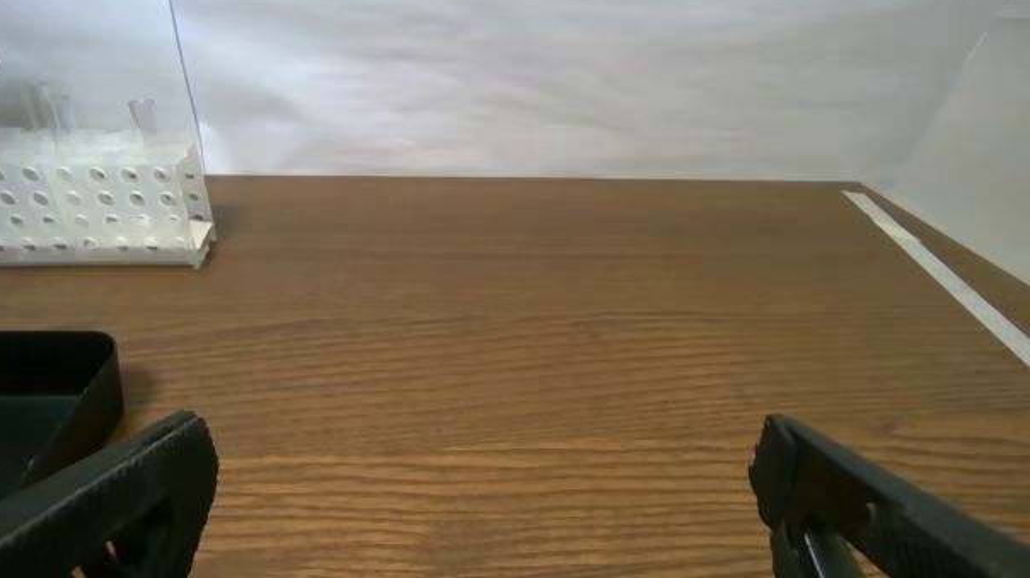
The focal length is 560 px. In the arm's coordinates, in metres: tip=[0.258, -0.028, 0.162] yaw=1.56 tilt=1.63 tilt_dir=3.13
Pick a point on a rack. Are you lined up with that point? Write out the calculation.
Rack: pixel (77, 212)
Going straight down, the gripper lands: below the image
Offset right in the image ≈ -0.319 m
Offset up in the image ≈ 0.289 m
Image right, in the arm's axes = (cos(yaw), sin(yaw)) = (cos(1.56), sin(1.56)) = (0.011, 1.000)
Image up, in the arm's axes = (-sin(yaw), cos(yaw)) = (-1.000, 0.011)
Move = offset right × image right + offset up × image up = -0.319 × (0.011, 1.000) + 0.289 × (-1.000, 0.011) = (-0.293, -0.316) m
Goal = tip + move = (0.258, -0.028) + (-0.293, -0.316) = (-0.035, -0.344) m
Length of the move = √((-0.293)² + (-0.316)²) = 0.431 m
Lined up (within 0.02 m)? 0.431 ≥ 0.02, so no
